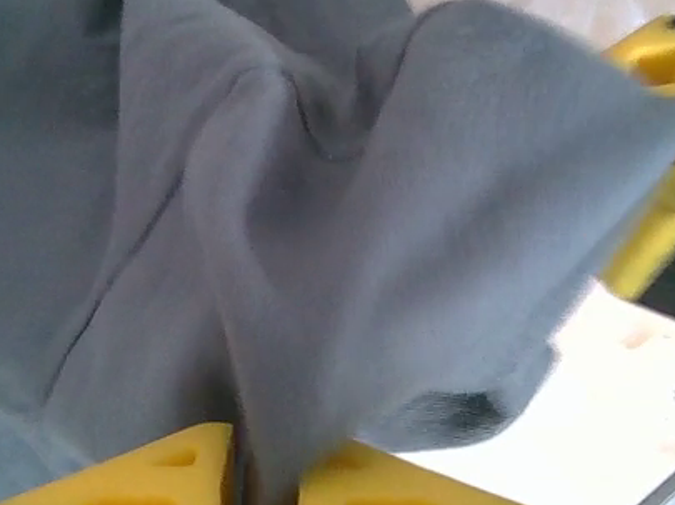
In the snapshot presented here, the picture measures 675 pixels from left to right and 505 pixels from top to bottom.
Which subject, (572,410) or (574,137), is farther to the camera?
(572,410)

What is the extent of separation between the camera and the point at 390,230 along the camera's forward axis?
0.086 metres

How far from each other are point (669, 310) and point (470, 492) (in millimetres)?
91

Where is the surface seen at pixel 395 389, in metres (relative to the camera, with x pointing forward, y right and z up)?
(0.081, 0.007, -0.016)

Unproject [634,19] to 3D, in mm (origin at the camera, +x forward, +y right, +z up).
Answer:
(413, 179, 142)

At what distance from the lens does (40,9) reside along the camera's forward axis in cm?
22.5

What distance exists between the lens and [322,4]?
26.9 centimetres

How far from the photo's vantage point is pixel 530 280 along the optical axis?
0.093 meters

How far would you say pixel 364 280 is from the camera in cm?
8.2

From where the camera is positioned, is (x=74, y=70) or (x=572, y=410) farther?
(x=572, y=410)

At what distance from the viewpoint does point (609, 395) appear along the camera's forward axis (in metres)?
0.373

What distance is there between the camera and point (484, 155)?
0.096 metres

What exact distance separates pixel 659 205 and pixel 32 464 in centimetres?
21.0

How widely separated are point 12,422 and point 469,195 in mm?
189

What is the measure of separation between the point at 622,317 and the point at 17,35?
33.4 cm

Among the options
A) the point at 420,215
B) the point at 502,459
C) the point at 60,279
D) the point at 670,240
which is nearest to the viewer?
the point at 420,215

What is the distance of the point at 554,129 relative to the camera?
10.2cm

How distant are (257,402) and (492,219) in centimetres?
4.0

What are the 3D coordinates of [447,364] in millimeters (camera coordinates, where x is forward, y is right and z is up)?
(86, 14, -14)

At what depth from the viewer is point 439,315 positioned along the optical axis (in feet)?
0.277

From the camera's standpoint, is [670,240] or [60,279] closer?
[670,240]

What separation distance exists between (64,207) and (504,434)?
0.809ft

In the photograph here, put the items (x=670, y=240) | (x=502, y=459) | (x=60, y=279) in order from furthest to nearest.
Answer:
(x=502, y=459) > (x=60, y=279) > (x=670, y=240)
